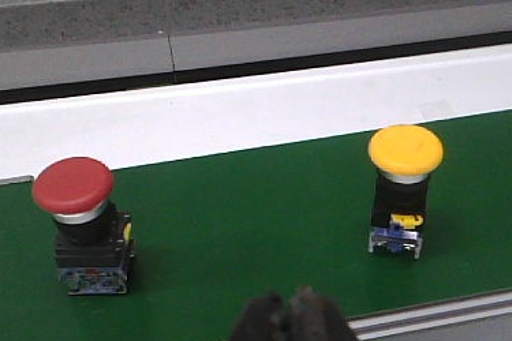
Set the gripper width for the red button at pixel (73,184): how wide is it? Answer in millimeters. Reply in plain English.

Side to side, the width of the red button at pixel (73,184) is about 37 millimeters.

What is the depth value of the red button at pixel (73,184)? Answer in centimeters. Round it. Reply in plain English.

In camera coordinates, the red button at pixel (73,184) has a depth of 33 centimeters.

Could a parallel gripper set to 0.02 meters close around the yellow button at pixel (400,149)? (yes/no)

no

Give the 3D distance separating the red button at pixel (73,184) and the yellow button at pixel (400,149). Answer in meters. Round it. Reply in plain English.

The red button at pixel (73,184) and the yellow button at pixel (400,149) sit about 0.16 meters from each other.

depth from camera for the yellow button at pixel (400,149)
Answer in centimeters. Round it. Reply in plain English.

Relative to the camera, the yellow button at pixel (400,149) sits at a depth of 34 centimeters.

